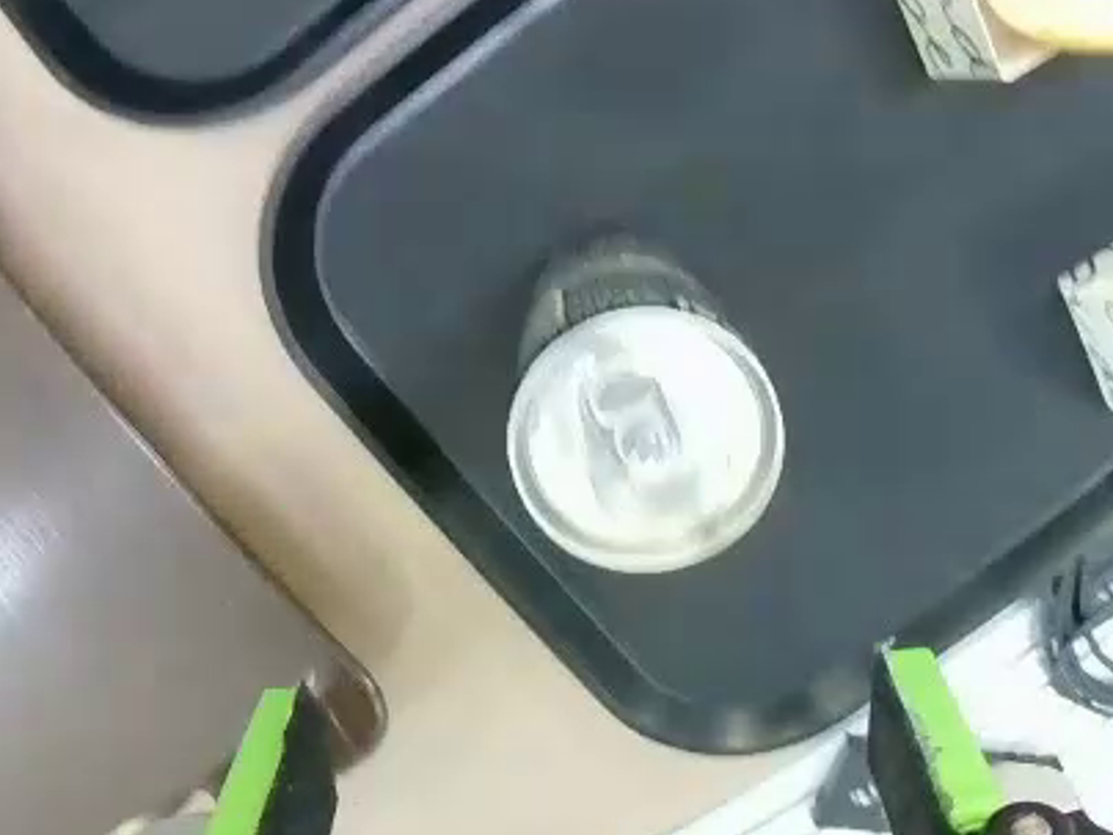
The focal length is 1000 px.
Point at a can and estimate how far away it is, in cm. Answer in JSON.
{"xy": [646, 420], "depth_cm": 18.3}
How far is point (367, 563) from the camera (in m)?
0.324
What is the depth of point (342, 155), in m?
0.283
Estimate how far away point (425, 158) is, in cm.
28.3
